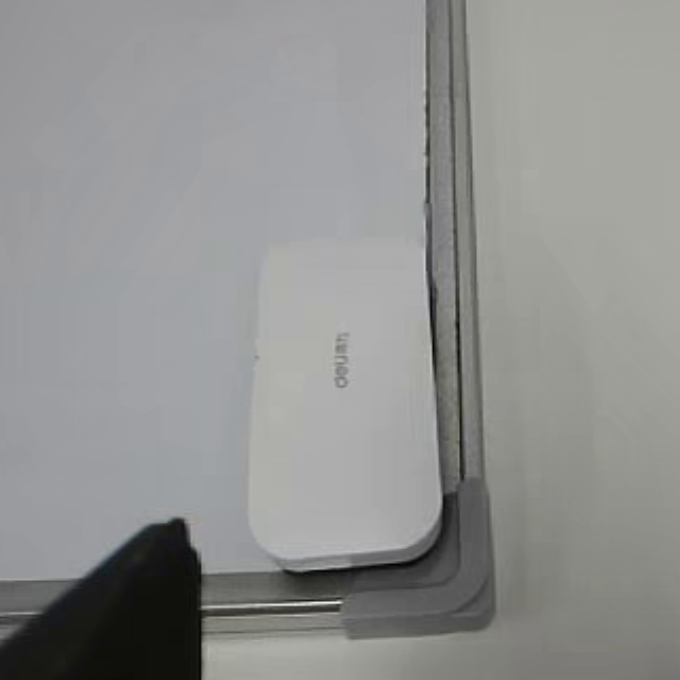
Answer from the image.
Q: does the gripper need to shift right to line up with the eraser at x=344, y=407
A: no
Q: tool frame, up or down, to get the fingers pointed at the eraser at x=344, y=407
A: down
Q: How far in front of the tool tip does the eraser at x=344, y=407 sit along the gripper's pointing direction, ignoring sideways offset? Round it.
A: approx. 18 cm
